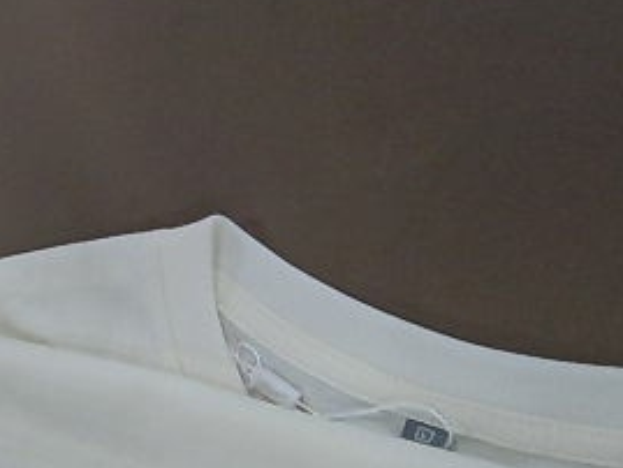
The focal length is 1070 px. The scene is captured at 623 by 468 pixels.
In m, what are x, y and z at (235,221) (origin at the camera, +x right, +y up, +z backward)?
(-0.025, 0.004, -0.354)

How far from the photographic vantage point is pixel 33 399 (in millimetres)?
376

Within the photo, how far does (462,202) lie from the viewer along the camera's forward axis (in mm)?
331

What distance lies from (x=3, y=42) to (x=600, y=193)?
0.688ft

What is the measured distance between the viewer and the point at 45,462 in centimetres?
37.7

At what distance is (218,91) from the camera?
1.157 feet

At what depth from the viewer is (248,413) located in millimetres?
354

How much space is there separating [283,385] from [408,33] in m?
0.119

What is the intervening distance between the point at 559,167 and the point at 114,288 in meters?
0.151

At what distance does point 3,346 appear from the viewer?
0.379 metres

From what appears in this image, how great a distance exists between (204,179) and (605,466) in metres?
0.151

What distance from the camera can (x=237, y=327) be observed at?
35.6cm

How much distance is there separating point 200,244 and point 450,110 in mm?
93

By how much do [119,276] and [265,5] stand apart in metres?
0.104

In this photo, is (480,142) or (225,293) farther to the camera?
(225,293)

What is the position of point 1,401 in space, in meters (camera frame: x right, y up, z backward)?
(-0.113, -0.061, -0.382)

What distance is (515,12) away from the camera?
12.70 inches

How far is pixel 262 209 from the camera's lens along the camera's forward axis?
1.150 ft

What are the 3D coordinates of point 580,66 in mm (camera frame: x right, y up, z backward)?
(76, 48, -318)
